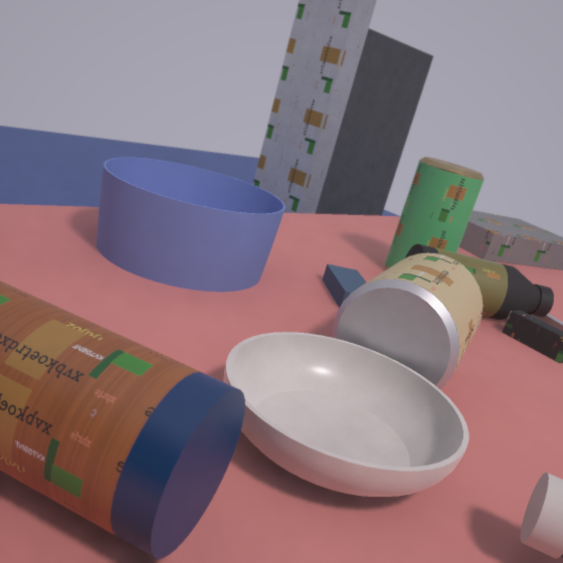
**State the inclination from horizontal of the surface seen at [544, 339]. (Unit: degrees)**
90°

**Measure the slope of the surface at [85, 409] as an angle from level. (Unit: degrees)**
52°

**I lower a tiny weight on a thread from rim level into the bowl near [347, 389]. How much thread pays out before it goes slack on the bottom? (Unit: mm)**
26 mm

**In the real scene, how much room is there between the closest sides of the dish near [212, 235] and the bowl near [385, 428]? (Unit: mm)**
121 mm

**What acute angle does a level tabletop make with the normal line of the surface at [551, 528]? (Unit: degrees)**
11°

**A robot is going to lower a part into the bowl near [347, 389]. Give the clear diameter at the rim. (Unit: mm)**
114 mm

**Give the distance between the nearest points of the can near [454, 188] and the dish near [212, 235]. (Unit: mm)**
158 mm

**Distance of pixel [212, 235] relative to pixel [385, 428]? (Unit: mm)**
187 mm

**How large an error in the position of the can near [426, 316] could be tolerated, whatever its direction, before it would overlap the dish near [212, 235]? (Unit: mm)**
93 mm

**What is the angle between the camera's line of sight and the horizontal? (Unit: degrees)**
18°

